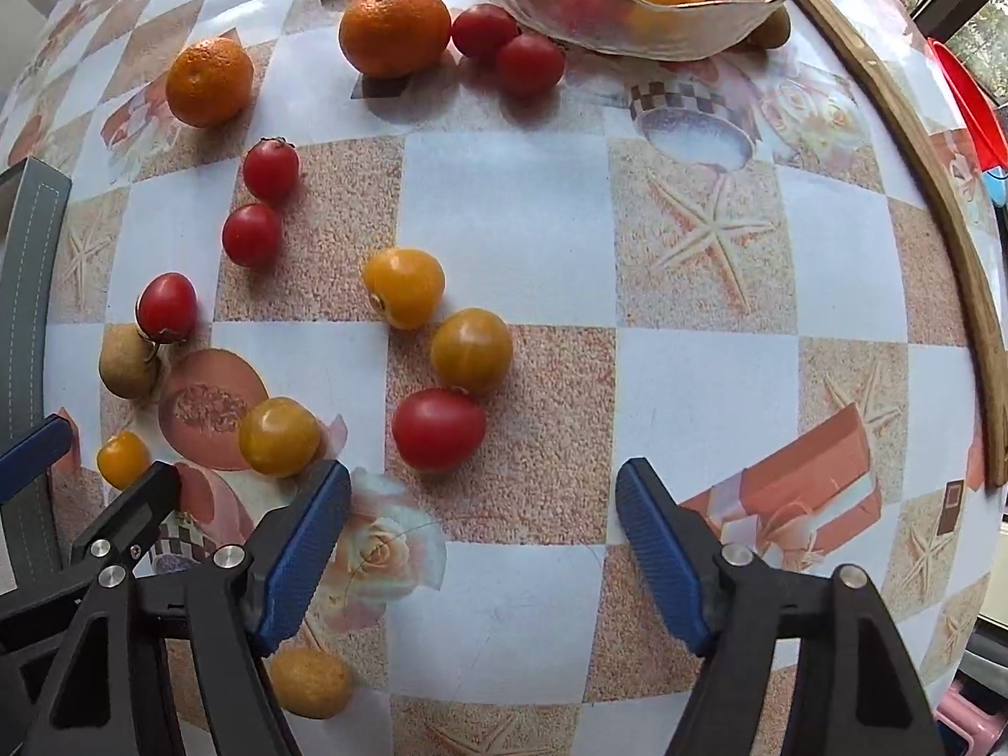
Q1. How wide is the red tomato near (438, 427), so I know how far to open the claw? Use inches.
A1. 0.9 in

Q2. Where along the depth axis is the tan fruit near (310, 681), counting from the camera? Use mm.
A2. 102 mm

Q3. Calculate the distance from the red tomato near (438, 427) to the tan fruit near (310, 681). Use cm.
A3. 9.4 cm

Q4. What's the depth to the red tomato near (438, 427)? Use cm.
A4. 10.9 cm

